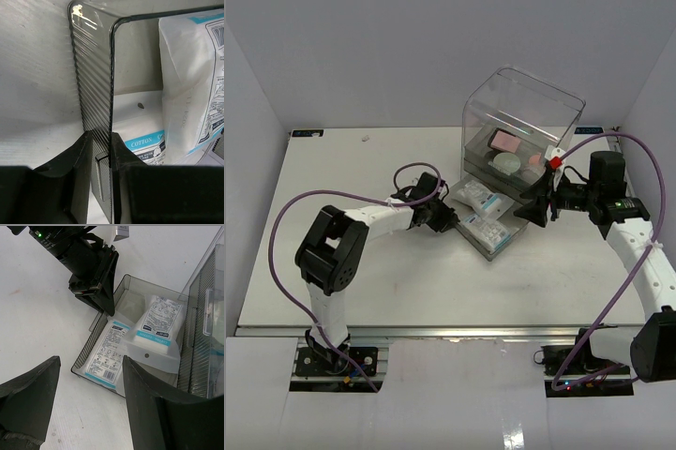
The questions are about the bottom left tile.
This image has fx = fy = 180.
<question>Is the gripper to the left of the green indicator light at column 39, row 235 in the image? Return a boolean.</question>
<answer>false</answer>
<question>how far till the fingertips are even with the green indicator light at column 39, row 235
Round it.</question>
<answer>20 centimeters</answer>
